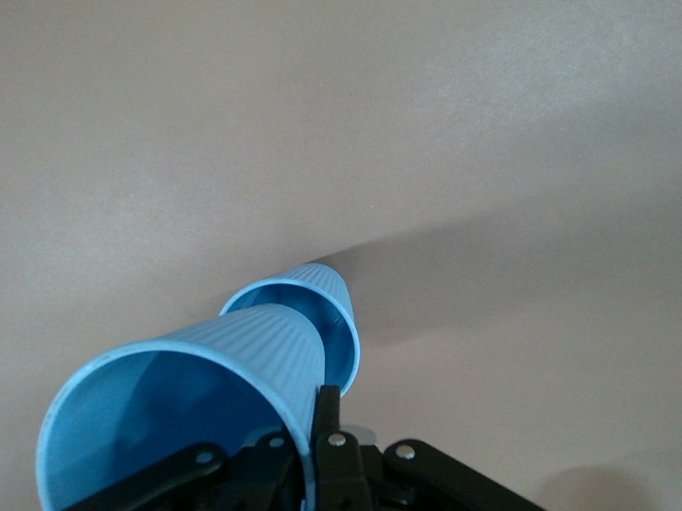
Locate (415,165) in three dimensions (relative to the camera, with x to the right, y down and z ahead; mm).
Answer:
(53, -68, 304)

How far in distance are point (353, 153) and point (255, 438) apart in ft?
0.677

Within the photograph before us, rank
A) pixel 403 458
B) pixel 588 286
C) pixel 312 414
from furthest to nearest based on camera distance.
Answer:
pixel 588 286
pixel 312 414
pixel 403 458

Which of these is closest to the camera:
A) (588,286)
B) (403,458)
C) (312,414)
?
(403,458)

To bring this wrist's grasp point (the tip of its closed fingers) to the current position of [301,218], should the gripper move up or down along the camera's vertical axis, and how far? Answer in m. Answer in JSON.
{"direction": "up", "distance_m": 0.090}

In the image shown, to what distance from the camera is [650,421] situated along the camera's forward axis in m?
0.327

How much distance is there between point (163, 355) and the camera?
164 mm

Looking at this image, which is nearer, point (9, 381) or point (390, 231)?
point (390, 231)

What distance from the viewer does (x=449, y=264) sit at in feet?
1.044

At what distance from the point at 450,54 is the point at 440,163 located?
74 mm

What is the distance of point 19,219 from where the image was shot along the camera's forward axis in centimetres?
34.5

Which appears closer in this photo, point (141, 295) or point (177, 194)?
point (177, 194)

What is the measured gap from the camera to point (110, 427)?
14.4cm

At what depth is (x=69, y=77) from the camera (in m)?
0.314

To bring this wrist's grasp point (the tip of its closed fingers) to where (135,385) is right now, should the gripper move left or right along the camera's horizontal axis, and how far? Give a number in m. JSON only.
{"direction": "left", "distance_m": 0.068}

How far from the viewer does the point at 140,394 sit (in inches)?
6.20

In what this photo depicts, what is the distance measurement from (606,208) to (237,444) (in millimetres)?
290

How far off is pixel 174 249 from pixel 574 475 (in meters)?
0.387

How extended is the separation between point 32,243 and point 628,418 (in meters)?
0.517

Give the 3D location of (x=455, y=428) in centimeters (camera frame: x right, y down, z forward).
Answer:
(9.5, 14.6, 34.9)

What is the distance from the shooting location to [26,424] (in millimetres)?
397

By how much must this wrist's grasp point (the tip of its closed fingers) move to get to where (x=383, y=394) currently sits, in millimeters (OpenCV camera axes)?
(44, 57, 186)

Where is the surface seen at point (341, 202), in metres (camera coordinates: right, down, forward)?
(-0.002, -0.042, 0.317)

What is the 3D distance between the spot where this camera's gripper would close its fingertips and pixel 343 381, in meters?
0.105

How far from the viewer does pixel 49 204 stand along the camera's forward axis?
1.115 feet

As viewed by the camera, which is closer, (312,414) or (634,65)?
(312,414)

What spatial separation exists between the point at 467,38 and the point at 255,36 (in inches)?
5.88
